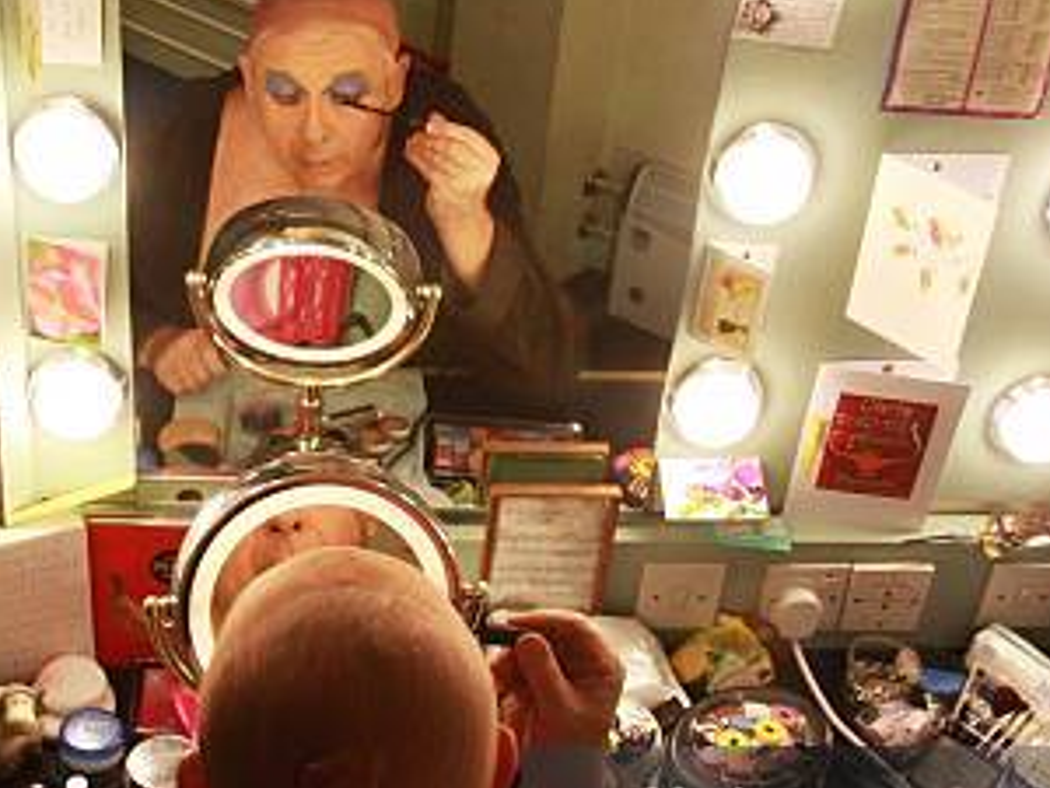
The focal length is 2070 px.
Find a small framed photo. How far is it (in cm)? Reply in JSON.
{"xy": [551, 544], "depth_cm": 149.9}
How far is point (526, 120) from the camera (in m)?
1.631
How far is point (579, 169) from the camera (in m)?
1.652
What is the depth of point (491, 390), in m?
1.579
